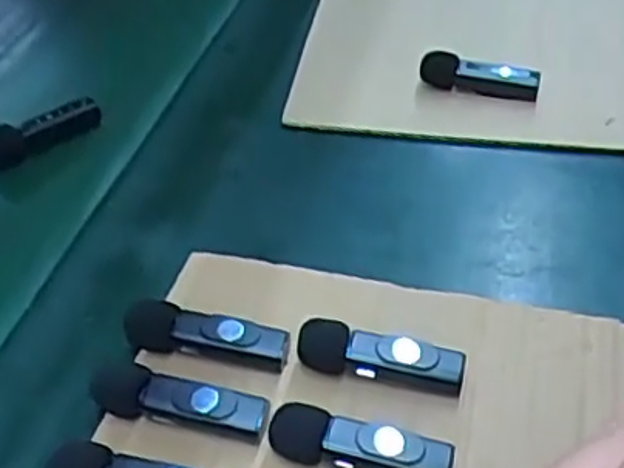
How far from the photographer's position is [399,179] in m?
0.424

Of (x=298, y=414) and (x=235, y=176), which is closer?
(x=298, y=414)

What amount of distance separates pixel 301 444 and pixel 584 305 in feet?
0.450

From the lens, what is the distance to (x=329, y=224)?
39.9 centimetres

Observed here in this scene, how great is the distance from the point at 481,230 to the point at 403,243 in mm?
38

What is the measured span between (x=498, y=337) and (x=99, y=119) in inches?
10.12

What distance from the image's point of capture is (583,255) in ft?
1.257

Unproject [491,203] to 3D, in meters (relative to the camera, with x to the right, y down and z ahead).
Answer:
(0.087, -0.015, 0.416)

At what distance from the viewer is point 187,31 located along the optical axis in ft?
1.838

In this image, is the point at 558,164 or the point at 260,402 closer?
the point at 260,402

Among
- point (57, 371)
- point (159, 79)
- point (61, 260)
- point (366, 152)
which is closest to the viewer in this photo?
point (57, 371)

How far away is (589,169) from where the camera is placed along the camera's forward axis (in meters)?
0.426

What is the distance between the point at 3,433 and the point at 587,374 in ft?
0.733

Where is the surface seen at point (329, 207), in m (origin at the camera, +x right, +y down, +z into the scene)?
(0.008, -0.012, 0.407)

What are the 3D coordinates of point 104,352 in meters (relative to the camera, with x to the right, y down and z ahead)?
(-0.082, 0.047, 0.350)

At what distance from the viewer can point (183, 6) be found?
0.573m

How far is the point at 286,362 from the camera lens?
33.7 cm

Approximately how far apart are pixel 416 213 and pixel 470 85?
99mm

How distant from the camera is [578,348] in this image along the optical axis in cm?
34.5

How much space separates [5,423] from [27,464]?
2.4cm

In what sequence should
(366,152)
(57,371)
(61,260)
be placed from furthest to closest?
(366,152), (61,260), (57,371)

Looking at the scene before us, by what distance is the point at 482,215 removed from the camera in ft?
1.344

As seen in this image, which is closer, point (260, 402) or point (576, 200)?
point (260, 402)
